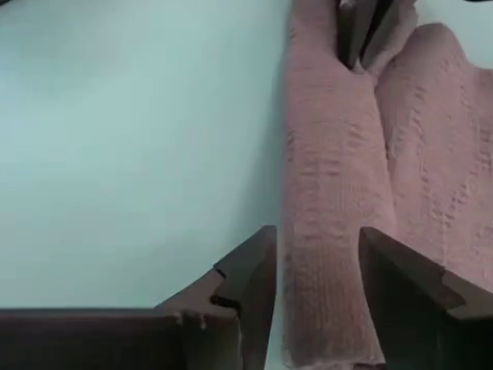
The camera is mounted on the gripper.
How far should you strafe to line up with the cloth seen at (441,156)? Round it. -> Right by 9 centimeters.
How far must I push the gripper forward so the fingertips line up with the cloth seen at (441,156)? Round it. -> 12 centimeters.
